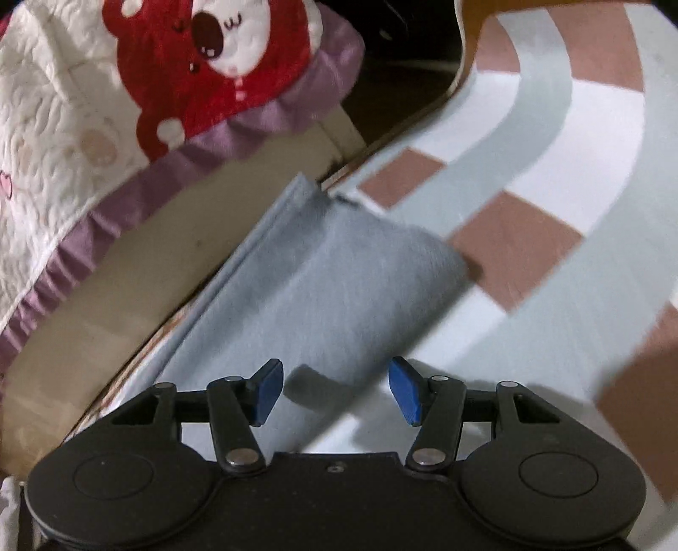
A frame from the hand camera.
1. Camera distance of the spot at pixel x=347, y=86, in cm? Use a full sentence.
The camera sees the spot at pixel x=347, y=86 at a depth of 23.3 centimeters.
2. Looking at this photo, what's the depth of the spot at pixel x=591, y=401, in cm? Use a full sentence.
The range from the camera to the spot at pixel x=591, y=401 is 9.1 centimeters.
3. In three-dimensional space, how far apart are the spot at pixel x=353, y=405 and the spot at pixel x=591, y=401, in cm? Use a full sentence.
From the spot at pixel x=353, y=405 to the spot at pixel x=591, y=401 it is 11.7 centimeters.
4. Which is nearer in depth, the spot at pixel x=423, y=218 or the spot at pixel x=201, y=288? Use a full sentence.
Of the two, the spot at pixel x=423, y=218 and the spot at pixel x=201, y=288, the one nearest the camera is the spot at pixel x=423, y=218.
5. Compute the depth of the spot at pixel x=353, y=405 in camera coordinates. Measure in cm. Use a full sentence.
The estimated depth of the spot at pixel x=353, y=405 from the camera is 15.6 centimeters.
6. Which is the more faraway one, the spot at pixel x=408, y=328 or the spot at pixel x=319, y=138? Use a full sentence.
Of the spot at pixel x=408, y=328 and the spot at pixel x=319, y=138, the one farther from the camera is the spot at pixel x=319, y=138.
